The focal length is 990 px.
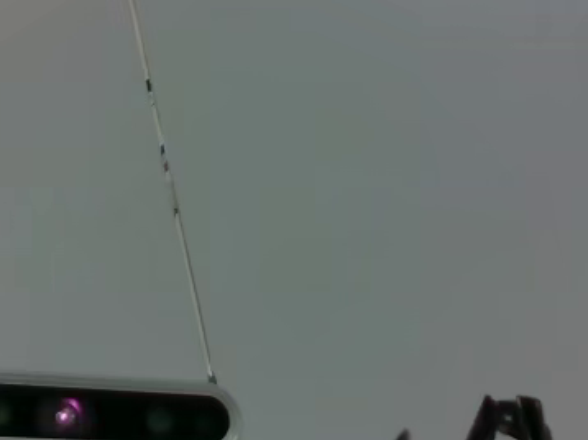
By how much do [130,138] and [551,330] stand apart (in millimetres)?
343

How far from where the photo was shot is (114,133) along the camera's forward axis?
2.303 feet

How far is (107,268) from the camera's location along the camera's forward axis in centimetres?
70.2

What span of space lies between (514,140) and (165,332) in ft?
0.961

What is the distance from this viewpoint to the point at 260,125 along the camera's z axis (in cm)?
72.0

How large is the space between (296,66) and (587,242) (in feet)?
0.830

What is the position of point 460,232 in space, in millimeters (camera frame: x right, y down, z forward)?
(122, 9, 746)

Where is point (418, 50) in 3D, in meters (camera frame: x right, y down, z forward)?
(0.089, -0.123, 0.740)

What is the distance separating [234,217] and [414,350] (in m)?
0.167

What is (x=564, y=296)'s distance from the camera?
2.493ft

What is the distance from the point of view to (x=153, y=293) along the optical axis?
708 millimetres

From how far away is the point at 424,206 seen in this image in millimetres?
741

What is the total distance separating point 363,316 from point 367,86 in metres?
0.168

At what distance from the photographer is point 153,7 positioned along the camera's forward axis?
71.0 cm

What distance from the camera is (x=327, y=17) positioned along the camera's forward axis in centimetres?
72.9

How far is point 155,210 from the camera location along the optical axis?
0.707 meters

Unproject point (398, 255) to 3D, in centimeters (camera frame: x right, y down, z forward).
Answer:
(7.6, 2.6, 73.8)
